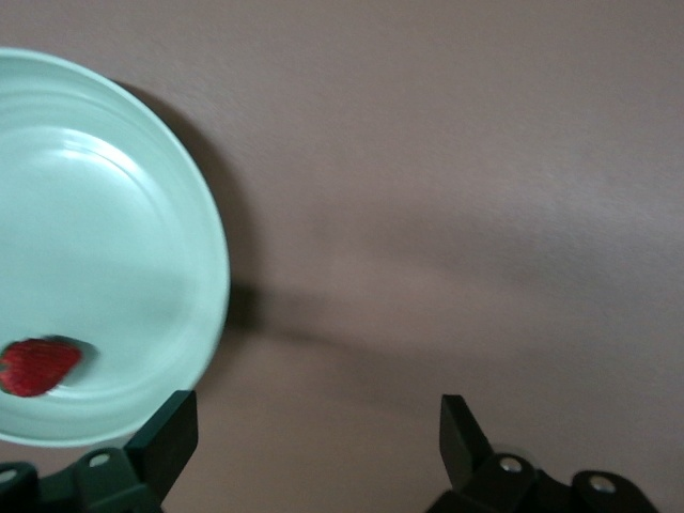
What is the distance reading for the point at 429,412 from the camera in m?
0.243

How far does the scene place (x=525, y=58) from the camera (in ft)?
0.677

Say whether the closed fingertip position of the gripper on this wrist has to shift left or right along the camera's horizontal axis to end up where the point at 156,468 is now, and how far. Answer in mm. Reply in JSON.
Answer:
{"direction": "left", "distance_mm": 44}

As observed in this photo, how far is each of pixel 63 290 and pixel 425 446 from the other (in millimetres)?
225

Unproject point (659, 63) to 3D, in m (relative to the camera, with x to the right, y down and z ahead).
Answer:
(0.158, -0.099, 0.206)

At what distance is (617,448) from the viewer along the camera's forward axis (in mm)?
248

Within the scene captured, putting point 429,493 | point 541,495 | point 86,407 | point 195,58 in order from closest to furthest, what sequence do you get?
point 541,495 < point 195,58 < point 86,407 < point 429,493

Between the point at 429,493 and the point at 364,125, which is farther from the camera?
the point at 429,493

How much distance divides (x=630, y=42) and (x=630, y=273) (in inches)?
4.68

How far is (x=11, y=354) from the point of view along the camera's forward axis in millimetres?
211

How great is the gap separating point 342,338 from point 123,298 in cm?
12.2

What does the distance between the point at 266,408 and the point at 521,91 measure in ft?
0.732

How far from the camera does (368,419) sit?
0.244 m

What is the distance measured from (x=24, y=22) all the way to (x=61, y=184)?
80 mm

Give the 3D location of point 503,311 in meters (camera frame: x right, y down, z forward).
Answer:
(0.089, 0.028, 0.232)

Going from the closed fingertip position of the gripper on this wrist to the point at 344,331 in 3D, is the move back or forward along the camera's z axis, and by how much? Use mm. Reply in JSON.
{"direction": "forward", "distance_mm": 70}

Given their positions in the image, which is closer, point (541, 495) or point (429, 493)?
point (541, 495)

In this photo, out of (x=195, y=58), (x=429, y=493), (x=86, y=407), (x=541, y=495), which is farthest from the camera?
(x=429, y=493)

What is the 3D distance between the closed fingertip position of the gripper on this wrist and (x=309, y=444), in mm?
97

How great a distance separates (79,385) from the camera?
232 millimetres

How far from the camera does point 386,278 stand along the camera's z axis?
0.228 meters

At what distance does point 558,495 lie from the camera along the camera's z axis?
10.0cm

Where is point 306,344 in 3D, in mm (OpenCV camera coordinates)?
(-22, 48, 236)

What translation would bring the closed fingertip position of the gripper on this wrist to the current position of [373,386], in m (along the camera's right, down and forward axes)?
(0.027, 0.010, 0.076)

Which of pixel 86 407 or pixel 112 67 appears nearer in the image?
pixel 112 67

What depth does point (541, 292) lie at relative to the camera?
23.0cm

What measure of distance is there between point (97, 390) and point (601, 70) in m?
0.318
